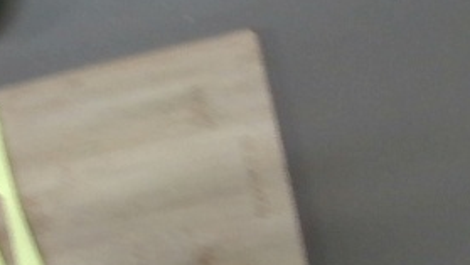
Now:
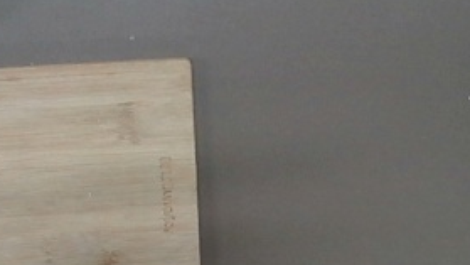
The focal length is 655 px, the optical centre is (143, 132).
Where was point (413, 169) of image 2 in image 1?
out of view
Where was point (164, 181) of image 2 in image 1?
[249, 164]
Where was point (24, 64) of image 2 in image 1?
[84, 67]
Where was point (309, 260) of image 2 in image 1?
[423, 226]
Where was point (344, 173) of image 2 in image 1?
[447, 124]
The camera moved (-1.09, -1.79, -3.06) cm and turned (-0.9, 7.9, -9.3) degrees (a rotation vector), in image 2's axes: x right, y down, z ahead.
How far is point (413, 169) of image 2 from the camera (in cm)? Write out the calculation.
In image 1: out of view, so can't triangulate
Depth ≈ 59.3 cm
